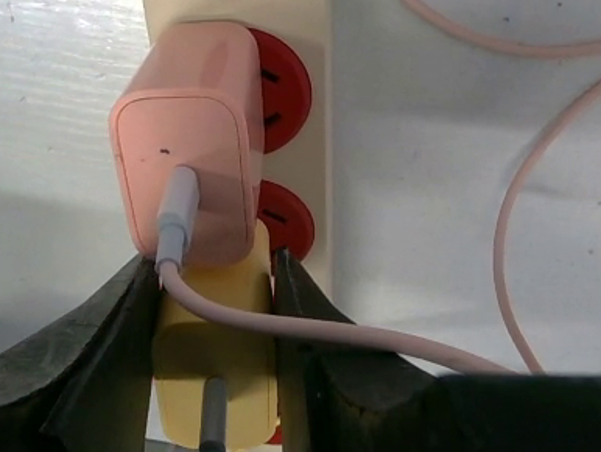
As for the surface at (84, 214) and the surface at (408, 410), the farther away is the surface at (84, 214).
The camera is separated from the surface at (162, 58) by 12.6 centimetres.
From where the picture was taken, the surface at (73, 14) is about 17.6 centimetres away.
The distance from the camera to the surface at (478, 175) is 20.4 centimetres.
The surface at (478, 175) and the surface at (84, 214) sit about 14.0 centimetres from each other.
